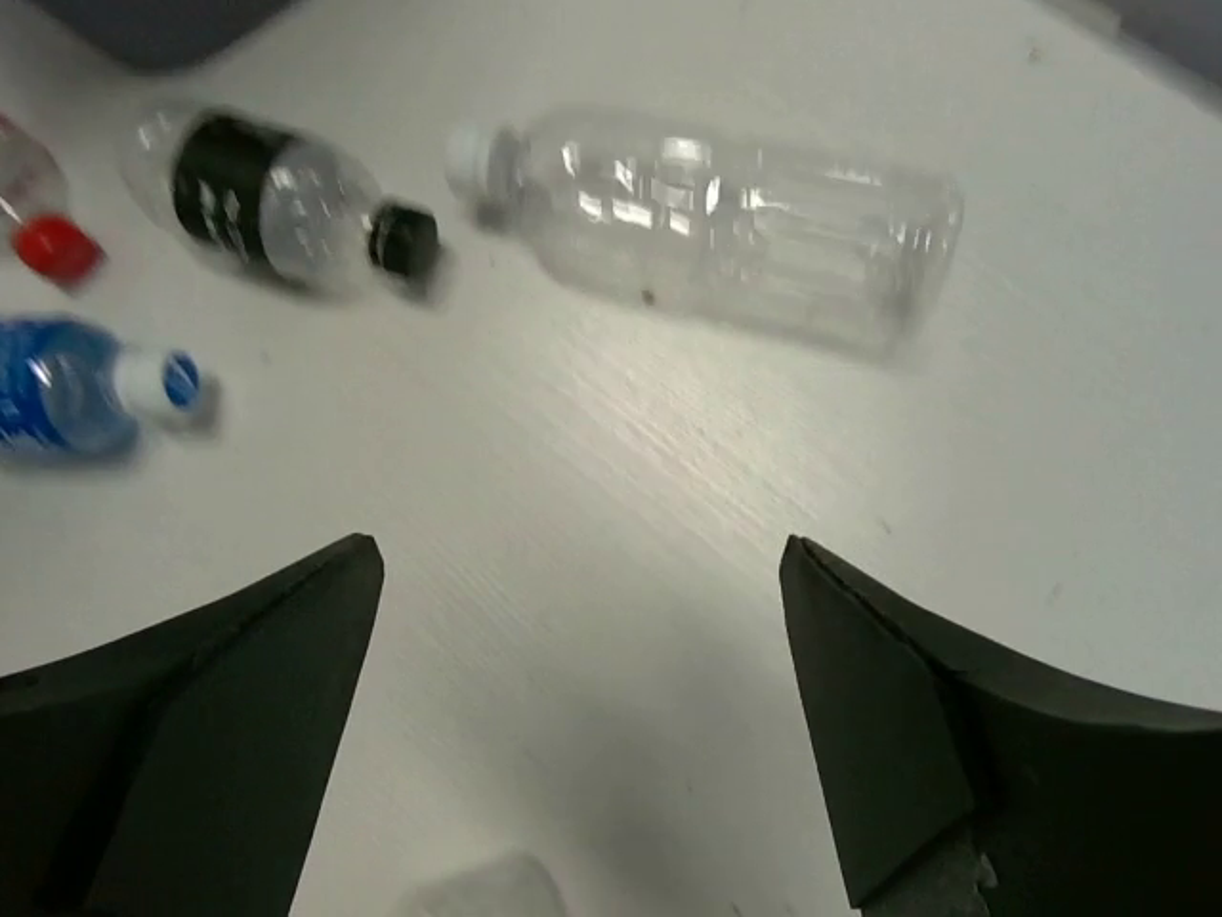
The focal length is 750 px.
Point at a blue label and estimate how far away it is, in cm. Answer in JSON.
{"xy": [27, 430], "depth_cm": 31.9}
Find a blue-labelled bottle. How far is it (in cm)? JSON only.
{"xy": [79, 390], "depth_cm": 32.3}
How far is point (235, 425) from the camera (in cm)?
36.3
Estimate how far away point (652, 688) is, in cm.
32.4
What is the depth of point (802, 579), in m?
0.138
